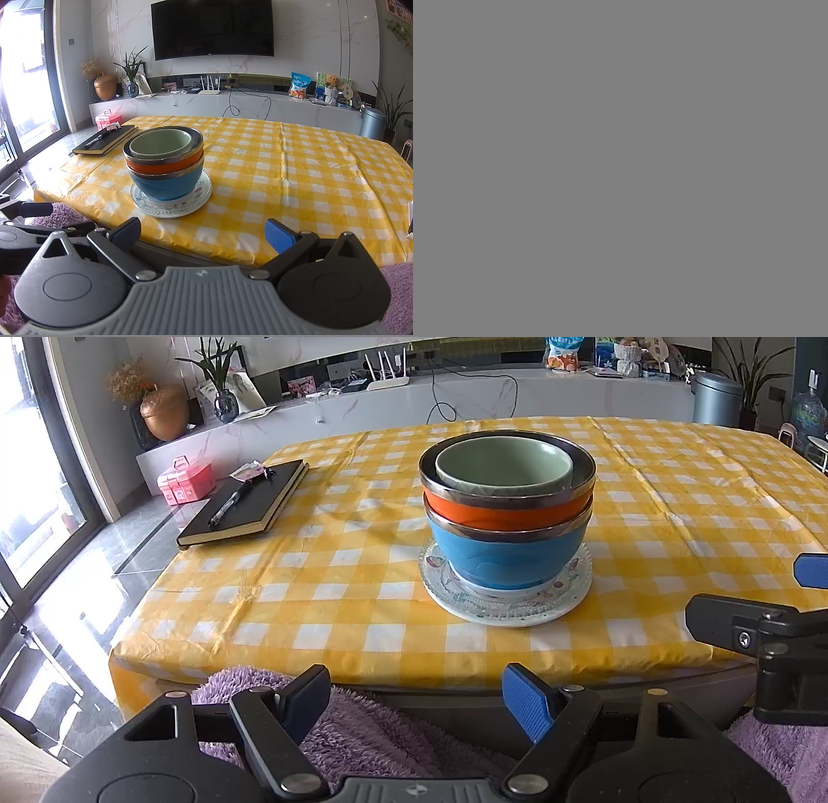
If I'm looking through this camera, how far away is the broad bare cloth at (310, 175), in inches? Reply in plain English.
Answer:
Close to 15.7 in.
Tell me how far into the scene pixel (77, 82) sits, measured from the camera. I need it in inches. Reply in plain English.
Answer:
Its depth is about 78.4 in.
Give the depth of pixel (287, 115) relative to the camera. I need it in inches. Reply in plain English.
Answer:
Roughly 60.3 in.
Out of pixel (237, 35) and pixel (338, 140), which one is the farther away? Reply in plain English.
Answer:
Pixel (237, 35) sits farther back.
From where this photo was taken, how far away is pixel (140, 199), in inches? Reply in plain English.
Answer:
The depth is 13.5 in.
What's the camera's distance to pixel (129, 89), in inches? Reply in plain English.
Answer:
The depth is 76.4 in.
Estimate the camera's range to pixel (133, 155). I need it in inches. Reply in plain English.
Answer:
Close to 10.9 in.
